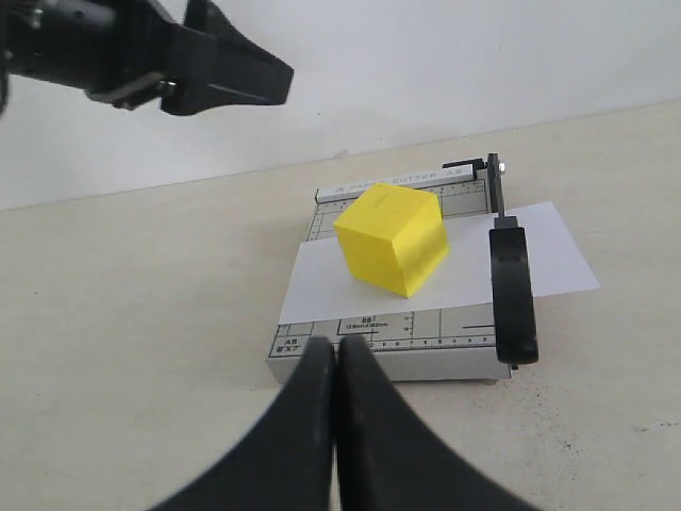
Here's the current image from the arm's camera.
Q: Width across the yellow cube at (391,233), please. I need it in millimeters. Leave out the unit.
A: 96
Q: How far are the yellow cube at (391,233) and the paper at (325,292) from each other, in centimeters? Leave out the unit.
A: 10
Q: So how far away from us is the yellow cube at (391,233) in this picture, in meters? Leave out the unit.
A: 0.38
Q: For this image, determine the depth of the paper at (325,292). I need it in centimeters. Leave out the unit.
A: 44
